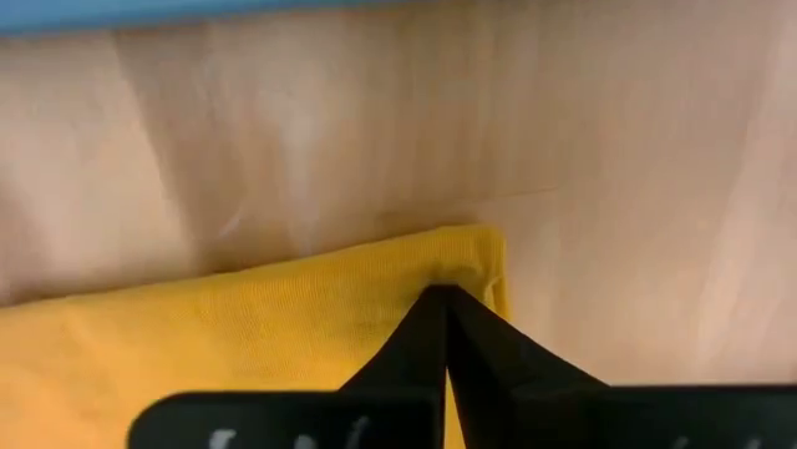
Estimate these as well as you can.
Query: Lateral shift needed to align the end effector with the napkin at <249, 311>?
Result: Left by 5 cm
